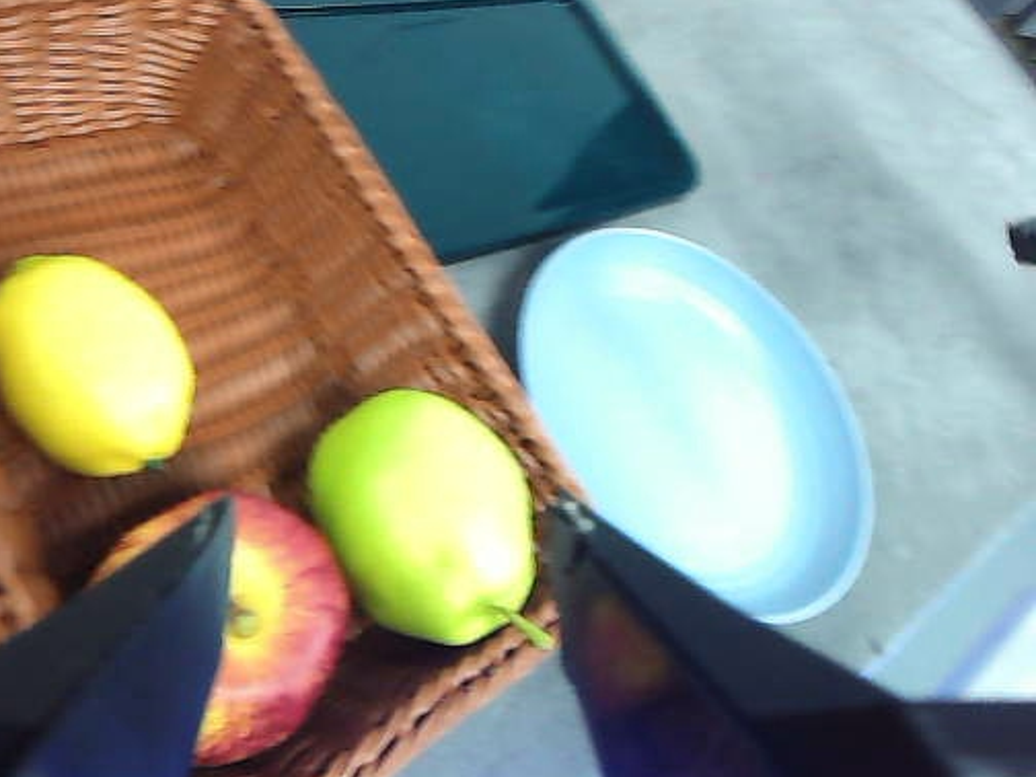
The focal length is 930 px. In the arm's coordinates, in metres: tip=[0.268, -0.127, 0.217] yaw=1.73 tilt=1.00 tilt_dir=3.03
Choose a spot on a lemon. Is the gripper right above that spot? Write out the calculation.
Lemon: at (87, 352)
Going straight down, the gripper lands at: (138, 765)
Error right in the picture: about -0.042 m
Error up in the picture: about 0.100 m
Picture right, in the arm's axes = (cos(yaw), sin(yaw)) = (cos(1.73), sin(1.73)) = (-0.159, 0.987)
Picture up, in the arm's axes = (-sin(yaw), cos(yaw)) = (-0.987, -0.159)
Move = error right * picture right + error up * picture up = -0.042 * (-0.159, 0.987) + 0.100 * (-0.987, -0.159) = (-0.092, -0.057) m
Target = tip + move = (0.268, -0.127) + (-0.092, -0.057) = (0.176, -0.184) m
Distance to move = sqrt((-0.092)^2 + (-0.057)^2) = 0.108 m
Lined up (within 0.02 m)? 0.108 >= 0.02, so no
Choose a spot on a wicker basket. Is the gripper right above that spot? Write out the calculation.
Wicker basket: at (134, 120)
Going straight down, the gripper lands at: (138, 765)
Error right in the picture: about -0.042 m
Error up in the picture: about 0.245 m
Picture right, in the arm's axes = (cos(yaw), sin(yaw)) = (cos(1.73), sin(1.73)) = (-0.159, 0.987)
Picture up, in the arm's axes = (-sin(yaw), cos(yaw)) = (-0.987, -0.159)
Move = error right * picture right + error up * picture up = -0.042 * (-0.159, 0.987) + 0.245 * (-0.987, -0.159) = (-0.235, -0.080) m
Target = tip + move = (0.268, -0.127) + (-0.235, -0.080) = (0.033, -0.207) m
Distance to move = sqrt((-0.235)^2 + (-0.080)^2) = 0.248 m
Lined up (within 0.02 m)? 0.248 >= 0.02, so no
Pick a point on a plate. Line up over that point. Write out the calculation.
Plate: at (699, 418)
Going straight down, the gripper lands at: (138, 765)
Error right in the picture: about 0.255 m
Error up in the picture: about 0.177 m
Picture right, in the arm's axes = (cos(yaw), sin(yaw)) = (cos(1.73), sin(1.73)) = (-0.159, 0.987)
Picture up, in the arm's axes = (-sin(yaw), cos(yaw)) = (-0.987, -0.159)
Move = error right * picture right + error up * picture up = 0.255 * (-0.159, 0.987) + 0.177 * (-0.987, -0.159) = (-0.215, 0.224) m
Target = tip + move = (0.268, -0.127) + (-0.215, 0.224) = (0.053, 0.097) m
Distance to move = sqrt((-0.215)^2 + 0.224^2) = 0.310 m
Already lined up (within 0.02 m)? 0.310 >= 0.02, so no
